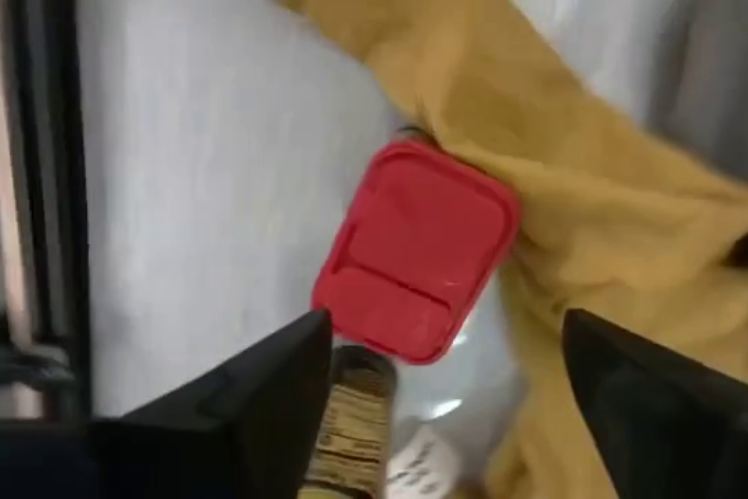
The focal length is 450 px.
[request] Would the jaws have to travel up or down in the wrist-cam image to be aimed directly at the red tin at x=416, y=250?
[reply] up
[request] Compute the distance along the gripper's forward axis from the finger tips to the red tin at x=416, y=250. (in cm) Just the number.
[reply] 2.3
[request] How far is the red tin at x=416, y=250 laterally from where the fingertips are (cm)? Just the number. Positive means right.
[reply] -0.9
